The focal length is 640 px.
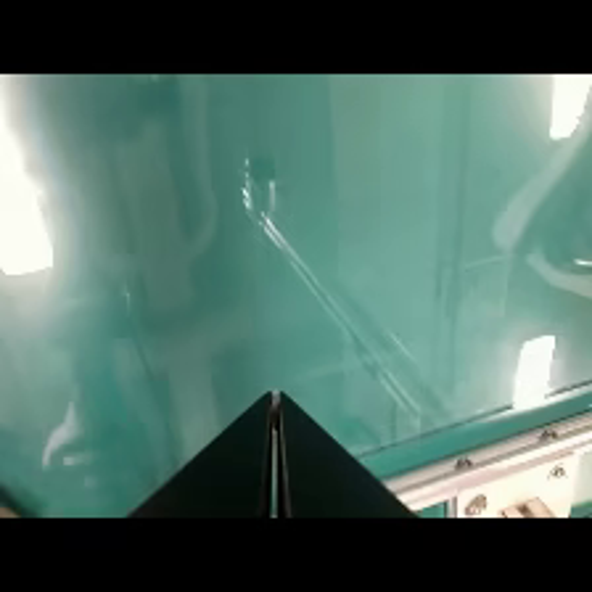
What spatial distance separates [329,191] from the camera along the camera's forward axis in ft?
1.065

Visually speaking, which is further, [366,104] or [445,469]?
[445,469]

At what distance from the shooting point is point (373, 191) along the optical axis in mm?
332

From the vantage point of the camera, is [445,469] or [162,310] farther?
[445,469]

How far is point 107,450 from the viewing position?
36.3 cm

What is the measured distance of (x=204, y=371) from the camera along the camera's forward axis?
13.98 inches

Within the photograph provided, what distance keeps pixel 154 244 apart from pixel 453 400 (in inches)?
9.11

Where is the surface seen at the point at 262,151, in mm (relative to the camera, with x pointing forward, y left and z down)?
(305, 6, -74)

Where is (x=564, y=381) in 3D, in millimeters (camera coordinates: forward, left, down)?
(448, -204, 54)

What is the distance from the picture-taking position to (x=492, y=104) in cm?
32.7

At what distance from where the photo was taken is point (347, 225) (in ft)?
1.106

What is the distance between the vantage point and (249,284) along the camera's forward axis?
0.337m

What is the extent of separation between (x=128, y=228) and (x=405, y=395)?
21.0cm

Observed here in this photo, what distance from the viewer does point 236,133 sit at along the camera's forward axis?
0.297 metres

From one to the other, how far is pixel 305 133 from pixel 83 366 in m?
0.164

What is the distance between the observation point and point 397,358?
0.392 metres

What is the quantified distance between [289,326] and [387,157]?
0.346ft

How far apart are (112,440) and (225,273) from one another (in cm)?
11.9

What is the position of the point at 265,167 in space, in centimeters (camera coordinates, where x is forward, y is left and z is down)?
(30.9, 0.5, -6.7)

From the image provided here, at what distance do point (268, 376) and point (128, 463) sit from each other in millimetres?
97
